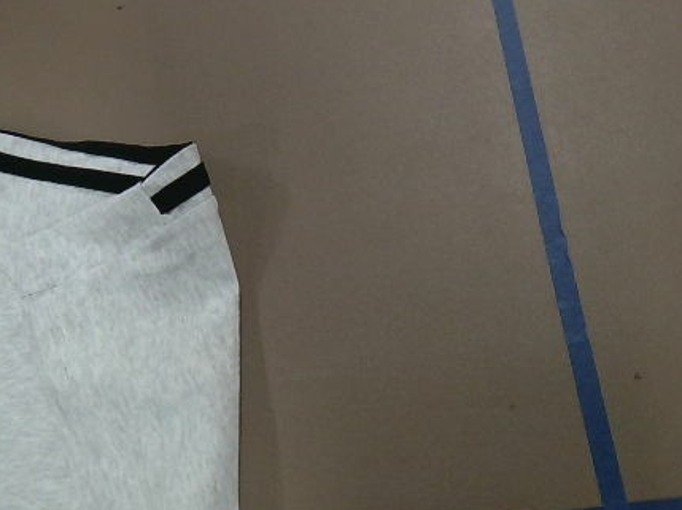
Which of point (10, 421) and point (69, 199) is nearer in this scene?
point (10, 421)

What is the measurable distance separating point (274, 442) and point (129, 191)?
0.15 meters

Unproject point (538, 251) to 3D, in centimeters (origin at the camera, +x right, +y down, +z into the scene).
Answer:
(9.3, -0.1, 35.6)

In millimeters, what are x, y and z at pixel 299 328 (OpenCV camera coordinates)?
(-21, 37, 365)

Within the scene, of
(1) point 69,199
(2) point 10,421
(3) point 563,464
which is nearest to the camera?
(3) point 563,464

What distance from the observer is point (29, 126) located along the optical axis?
433 millimetres

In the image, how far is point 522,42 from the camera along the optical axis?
0.39 m

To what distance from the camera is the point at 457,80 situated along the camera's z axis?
0.39 m

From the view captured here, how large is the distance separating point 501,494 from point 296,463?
9.4 centimetres

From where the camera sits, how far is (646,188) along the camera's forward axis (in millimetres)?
356

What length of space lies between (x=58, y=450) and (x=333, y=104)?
9.16 inches

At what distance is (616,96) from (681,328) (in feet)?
0.39

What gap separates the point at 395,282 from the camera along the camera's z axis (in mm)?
364

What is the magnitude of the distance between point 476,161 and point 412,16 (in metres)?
0.09

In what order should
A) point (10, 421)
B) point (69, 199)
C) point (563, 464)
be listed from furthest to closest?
point (69, 199) → point (10, 421) → point (563, 464)

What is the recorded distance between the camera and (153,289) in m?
0.38

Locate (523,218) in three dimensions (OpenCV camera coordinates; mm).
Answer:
(88, -17, 362)

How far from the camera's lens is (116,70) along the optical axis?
0.43 metres

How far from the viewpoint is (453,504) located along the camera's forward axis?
1.072 ft

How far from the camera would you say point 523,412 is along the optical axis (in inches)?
13.16

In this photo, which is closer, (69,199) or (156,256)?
(156,256)

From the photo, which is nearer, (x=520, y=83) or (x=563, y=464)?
(x=563, y=464)

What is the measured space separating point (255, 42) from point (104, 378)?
0.20 m
